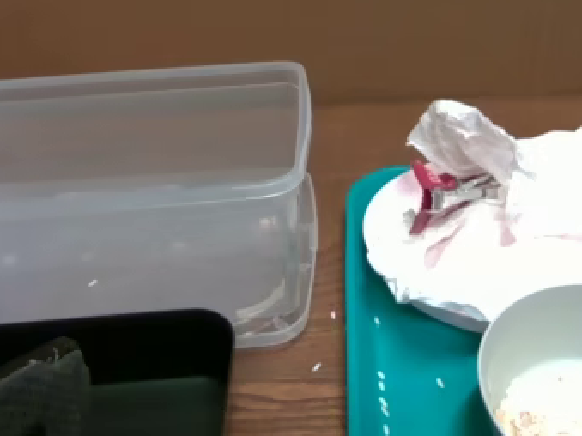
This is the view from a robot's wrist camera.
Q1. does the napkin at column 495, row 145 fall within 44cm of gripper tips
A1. Yes

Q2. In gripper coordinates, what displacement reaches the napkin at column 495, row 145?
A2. Right: 8.7cm / down: 6.6cm / forward: 25.2cm

